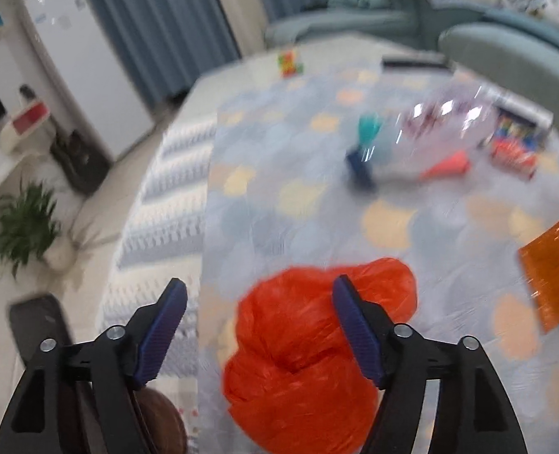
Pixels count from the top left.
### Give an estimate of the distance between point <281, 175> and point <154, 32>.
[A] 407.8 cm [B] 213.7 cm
[B] 213.7 cm

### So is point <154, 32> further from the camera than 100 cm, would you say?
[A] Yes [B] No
[A] Yes

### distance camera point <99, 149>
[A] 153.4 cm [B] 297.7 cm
[A] 153.4 cm

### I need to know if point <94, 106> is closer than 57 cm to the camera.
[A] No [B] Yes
[A] No

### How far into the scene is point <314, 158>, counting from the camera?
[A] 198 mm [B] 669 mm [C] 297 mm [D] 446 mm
[C] 297 mm

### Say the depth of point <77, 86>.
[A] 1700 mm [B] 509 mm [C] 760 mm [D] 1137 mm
[D] 1137 mm

